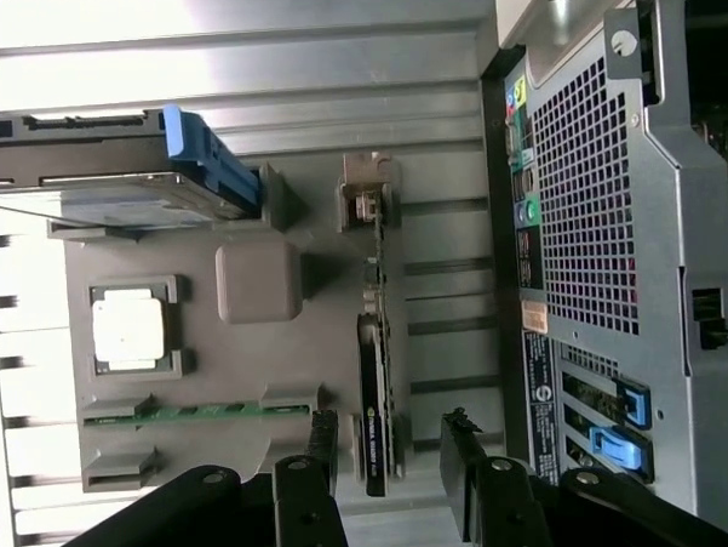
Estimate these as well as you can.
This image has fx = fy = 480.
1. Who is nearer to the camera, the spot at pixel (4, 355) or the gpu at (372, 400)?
the gpu at (372, 400)
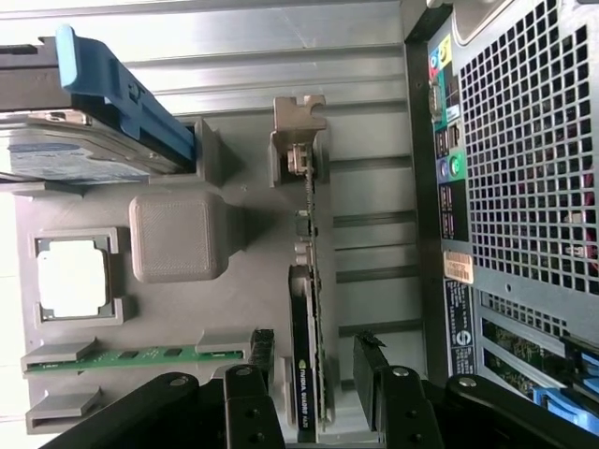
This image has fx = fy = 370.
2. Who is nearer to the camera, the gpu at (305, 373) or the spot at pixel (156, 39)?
the gpu at (305, 373)
